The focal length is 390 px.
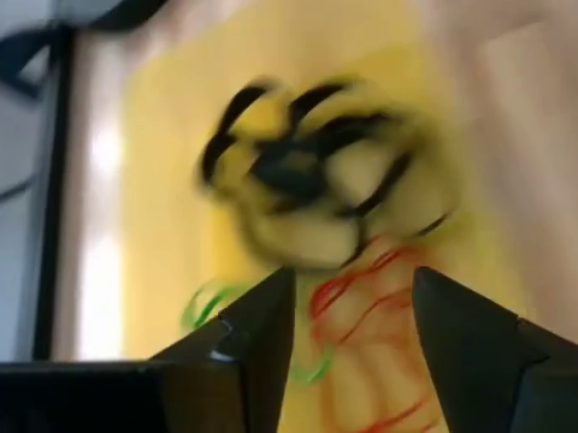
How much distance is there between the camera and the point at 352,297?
0.21m

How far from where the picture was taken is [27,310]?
0.33 meters

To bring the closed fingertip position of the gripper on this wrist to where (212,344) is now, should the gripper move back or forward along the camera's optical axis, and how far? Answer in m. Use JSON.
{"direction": "back", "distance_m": 0.043}

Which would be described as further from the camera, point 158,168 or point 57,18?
point 57,18

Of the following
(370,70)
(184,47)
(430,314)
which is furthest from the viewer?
(184,47)

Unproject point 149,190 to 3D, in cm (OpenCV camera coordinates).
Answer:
(-11.0, -2.1, 32.3)

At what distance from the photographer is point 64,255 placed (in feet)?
1.15

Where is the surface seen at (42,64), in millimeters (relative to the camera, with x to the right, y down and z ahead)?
(-259, -161, 438)

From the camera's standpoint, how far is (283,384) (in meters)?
0.09

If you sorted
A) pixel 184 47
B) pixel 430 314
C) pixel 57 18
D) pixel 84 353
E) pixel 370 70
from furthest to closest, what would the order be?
pixel 57 18
pixel 184 47
pixel 84 353
pixel 370 70
pixel 430 314

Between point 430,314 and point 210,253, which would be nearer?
point 430,314

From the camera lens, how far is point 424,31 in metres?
0.24

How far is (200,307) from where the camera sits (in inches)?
10.34

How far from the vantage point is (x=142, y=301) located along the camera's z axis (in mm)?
290

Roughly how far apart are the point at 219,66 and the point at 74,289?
0.22 meters

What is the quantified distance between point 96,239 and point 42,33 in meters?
0.25

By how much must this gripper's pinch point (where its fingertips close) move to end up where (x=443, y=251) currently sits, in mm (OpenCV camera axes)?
(61, -1, 91)

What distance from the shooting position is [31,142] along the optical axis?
1.333ft

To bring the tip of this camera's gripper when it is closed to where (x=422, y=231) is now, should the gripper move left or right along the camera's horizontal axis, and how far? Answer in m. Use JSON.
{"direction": "right", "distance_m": 0.052}

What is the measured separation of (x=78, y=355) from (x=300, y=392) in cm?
18.7

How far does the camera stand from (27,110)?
1.406ft

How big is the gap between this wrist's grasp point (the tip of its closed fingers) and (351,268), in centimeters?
11.4

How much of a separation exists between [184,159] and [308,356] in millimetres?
182

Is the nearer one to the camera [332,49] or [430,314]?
[430,314]

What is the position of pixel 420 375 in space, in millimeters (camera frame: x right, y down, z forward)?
(65, 79, 185)

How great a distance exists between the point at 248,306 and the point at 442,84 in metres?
0.20

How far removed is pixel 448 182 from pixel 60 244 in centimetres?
32.4
